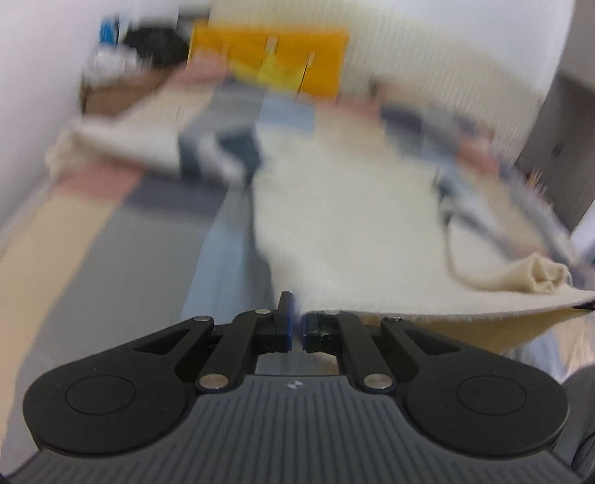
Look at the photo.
From where the picture was taken, the large cream sweater at pixel (349, 208) is about five hundred three millimetres away.
From the lens, the orange crown pillow at pixel (267, 63) is about nine hundred seventy-one millimetres away.
Point (403, 217) has a depth from the camera of five hundred eleven millimetres.
Between point (92, 243) and point (440, 164), the one closer to the camera is point (92, 243).
